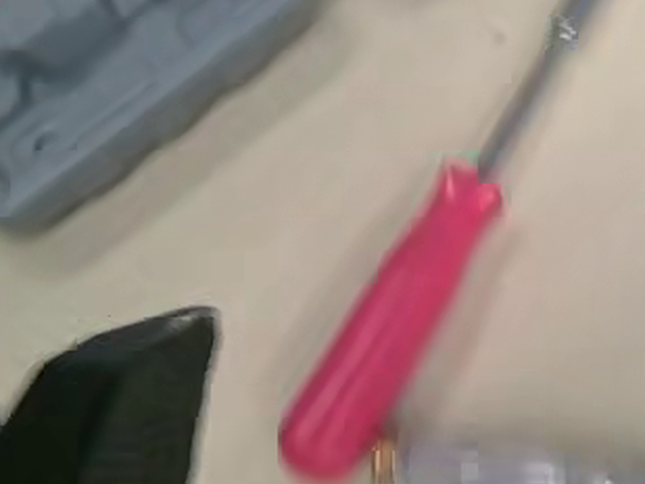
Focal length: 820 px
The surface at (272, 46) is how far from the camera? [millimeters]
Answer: 242 millimeters
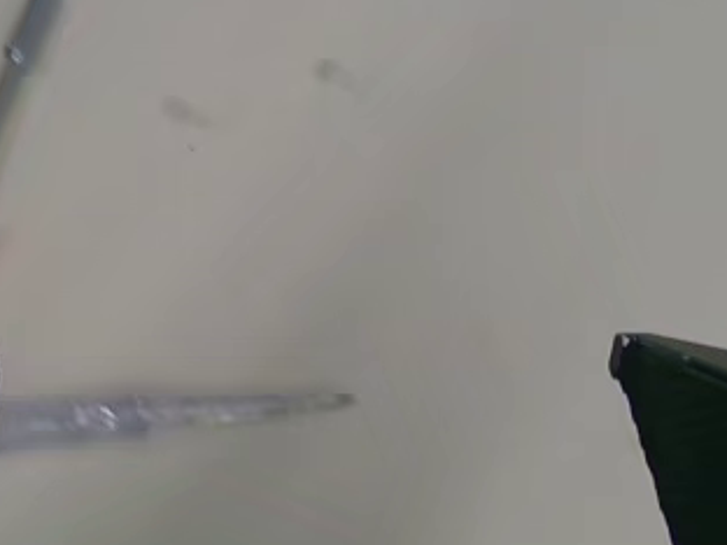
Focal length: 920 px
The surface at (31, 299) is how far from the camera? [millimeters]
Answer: 259 millimeters
